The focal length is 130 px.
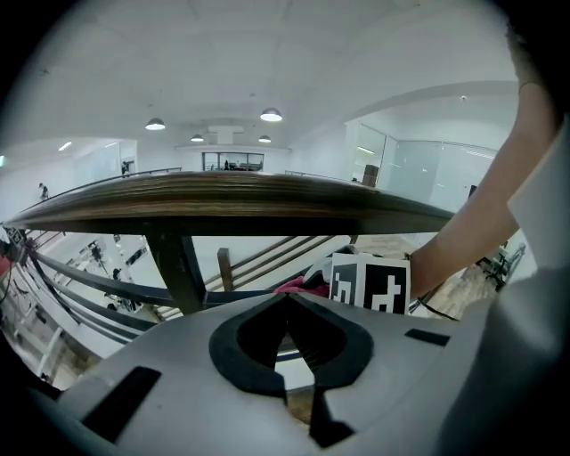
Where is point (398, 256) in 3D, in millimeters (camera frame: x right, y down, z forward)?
(1993, 526, 2016)

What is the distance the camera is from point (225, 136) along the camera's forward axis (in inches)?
191.38

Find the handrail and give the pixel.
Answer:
(223, 199)

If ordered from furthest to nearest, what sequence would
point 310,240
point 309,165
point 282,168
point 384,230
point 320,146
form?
point 282,168, point 309,165, point 320,146, point 310,240, point 384,230

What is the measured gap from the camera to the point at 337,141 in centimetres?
280.7

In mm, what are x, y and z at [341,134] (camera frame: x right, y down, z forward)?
(1223, -2130, 2620)

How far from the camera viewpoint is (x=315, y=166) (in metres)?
4.02

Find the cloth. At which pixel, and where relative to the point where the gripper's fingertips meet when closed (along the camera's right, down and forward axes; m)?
(297, 288), offset (0.012, 0.068, 0.148)

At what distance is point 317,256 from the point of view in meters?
2.23

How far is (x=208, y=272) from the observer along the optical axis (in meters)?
2.01

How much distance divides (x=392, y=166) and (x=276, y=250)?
381.9 centimetres

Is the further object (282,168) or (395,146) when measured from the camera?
(282,168)

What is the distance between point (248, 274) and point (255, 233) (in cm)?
223.3

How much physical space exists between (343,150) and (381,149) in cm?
129.6

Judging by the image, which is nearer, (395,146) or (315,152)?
(395,146)

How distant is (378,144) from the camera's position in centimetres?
279.8

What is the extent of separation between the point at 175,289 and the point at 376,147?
13.896 ft

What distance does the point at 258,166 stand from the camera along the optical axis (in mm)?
7373

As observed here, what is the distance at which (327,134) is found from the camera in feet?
10.42
